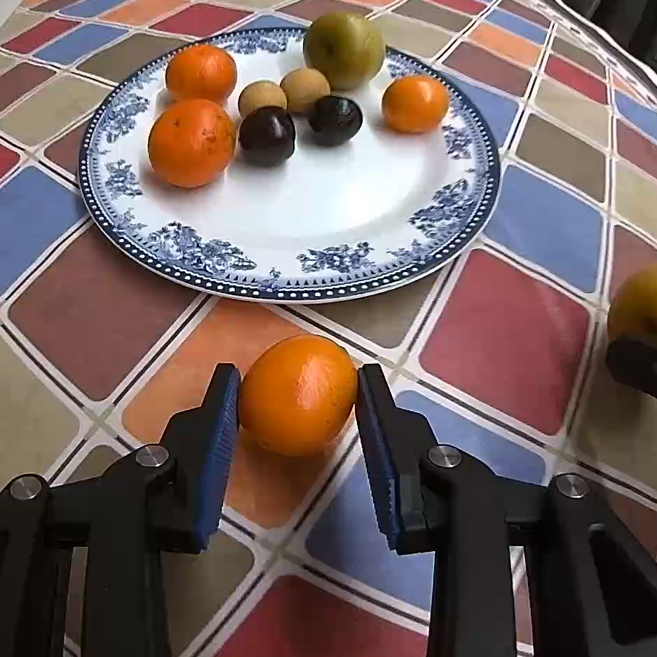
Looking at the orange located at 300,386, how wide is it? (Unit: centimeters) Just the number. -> 2.8
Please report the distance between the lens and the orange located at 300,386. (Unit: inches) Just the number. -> 4.0
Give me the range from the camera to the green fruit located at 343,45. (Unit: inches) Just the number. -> 8.6
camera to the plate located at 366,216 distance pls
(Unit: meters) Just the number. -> 0.188
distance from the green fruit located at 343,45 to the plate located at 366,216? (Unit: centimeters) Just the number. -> 10.6
